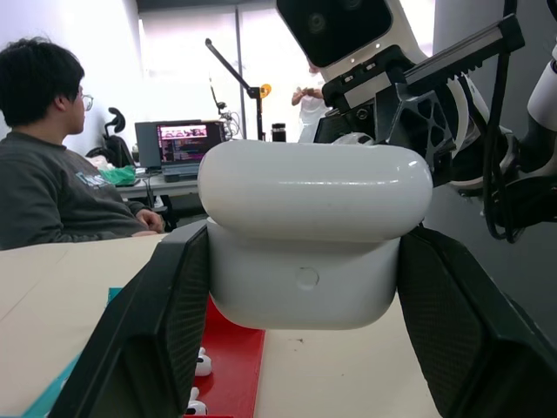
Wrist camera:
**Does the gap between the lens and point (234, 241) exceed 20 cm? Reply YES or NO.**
NO.

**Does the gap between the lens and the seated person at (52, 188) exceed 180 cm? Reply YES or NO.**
NO.

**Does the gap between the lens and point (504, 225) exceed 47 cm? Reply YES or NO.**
NO.

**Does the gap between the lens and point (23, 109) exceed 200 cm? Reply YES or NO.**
NO.

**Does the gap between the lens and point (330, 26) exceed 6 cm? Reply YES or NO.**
YES.

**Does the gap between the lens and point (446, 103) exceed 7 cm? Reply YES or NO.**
YES.

